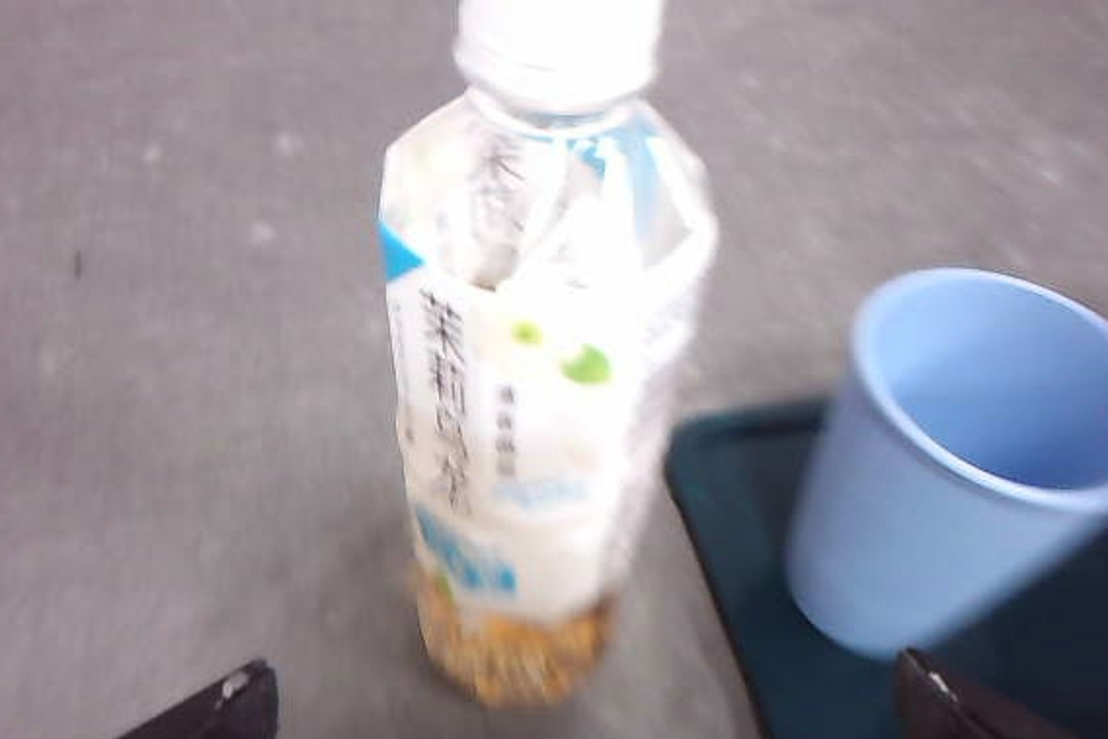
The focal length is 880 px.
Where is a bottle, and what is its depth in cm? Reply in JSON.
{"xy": [549, 225], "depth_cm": 14.7}
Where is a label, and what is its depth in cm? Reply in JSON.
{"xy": [531, 385], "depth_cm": 15.9}
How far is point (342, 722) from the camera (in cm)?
27.0
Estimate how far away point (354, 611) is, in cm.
29.1
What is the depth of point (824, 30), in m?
0.562
